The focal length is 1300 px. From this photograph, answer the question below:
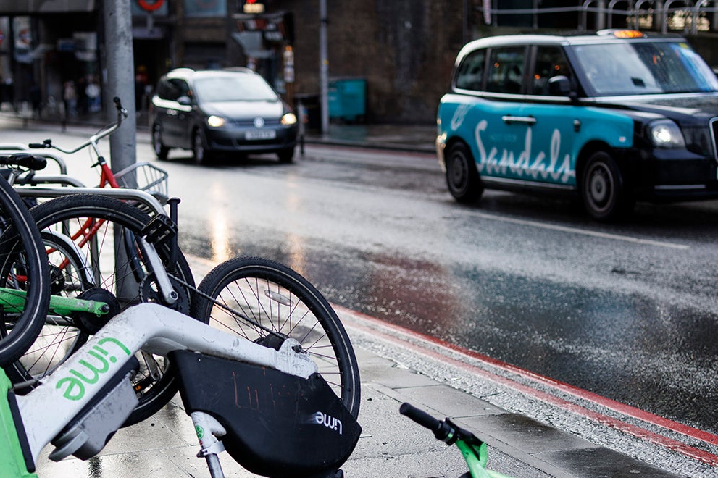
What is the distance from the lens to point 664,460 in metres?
5.70

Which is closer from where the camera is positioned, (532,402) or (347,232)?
(532,402)

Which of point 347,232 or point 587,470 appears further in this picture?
point 347,232

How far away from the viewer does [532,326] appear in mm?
8865

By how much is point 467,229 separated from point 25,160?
8324 mm

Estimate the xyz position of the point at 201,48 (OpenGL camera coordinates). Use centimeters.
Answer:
(-614, 738, -5096)

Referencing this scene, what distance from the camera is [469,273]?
36.8 ft

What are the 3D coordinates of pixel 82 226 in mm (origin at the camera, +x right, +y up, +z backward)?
(-1227, 56, -5751)

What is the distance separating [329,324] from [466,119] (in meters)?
11.1

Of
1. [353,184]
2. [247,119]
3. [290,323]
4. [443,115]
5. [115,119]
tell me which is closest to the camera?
[290,323]

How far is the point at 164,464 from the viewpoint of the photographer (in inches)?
216

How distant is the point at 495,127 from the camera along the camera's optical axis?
15.6 meters

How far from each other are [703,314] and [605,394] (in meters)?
2.50

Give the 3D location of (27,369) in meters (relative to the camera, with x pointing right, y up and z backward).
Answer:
(-1.26, -0.49, -4.90)

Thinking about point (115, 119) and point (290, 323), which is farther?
point (115, 119)

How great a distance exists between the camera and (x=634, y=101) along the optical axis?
14.2 metres

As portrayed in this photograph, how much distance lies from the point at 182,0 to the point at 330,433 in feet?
160

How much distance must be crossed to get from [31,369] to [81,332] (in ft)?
1.53

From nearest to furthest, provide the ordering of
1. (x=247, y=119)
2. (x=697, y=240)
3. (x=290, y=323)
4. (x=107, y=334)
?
(x=107, y=334) → (x=290, y=323) → (x=697, y=240) → (x=247, y=119)

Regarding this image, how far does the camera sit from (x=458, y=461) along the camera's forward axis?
5.58 metres

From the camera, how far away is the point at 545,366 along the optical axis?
7663 millimetres

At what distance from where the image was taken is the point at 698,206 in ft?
52.4

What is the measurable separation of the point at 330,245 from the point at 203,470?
7823 mm
